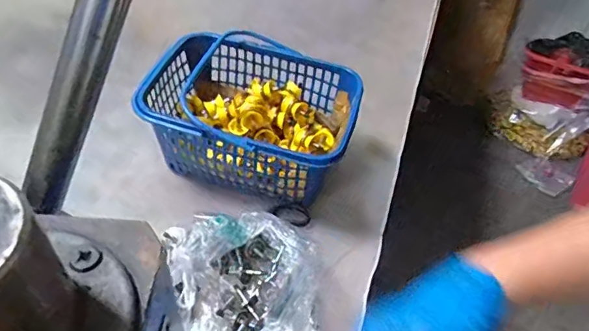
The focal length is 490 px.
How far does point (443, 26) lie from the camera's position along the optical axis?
4.812ft

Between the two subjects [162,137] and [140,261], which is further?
[162,137]

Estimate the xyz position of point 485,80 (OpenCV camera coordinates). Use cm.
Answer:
(60.6, -27.1, 155.5)

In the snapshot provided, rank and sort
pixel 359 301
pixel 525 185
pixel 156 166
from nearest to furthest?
pixel 359 301 → pixel 156 166 → pixel 525 185

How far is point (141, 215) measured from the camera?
1.857 feet

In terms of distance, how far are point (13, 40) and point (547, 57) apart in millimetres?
1404

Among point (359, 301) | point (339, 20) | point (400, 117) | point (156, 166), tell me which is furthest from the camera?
point (339, 20)

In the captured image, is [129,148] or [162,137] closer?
[162,137]

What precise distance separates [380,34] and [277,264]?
1.597 ft

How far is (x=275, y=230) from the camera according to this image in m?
0.517

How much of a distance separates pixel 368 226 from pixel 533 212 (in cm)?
103.2

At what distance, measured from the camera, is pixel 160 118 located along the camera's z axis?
51.8 centimetres

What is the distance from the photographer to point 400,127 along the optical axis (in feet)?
2.340

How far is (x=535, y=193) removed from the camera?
4.716 feet

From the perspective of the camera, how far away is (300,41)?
2.790 feet

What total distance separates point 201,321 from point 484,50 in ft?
4.362

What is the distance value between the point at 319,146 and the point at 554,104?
3.916 feet

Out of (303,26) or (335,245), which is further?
(303,26)

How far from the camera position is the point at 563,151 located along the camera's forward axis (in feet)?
4.988

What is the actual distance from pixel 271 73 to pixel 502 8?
3.493ft

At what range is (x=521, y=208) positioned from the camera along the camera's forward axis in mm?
1437

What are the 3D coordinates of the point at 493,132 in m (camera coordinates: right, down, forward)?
(0.643, -0.108, 1.586)

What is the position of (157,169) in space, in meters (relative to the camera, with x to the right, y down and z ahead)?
(-0.171, 0.005, 0.614)
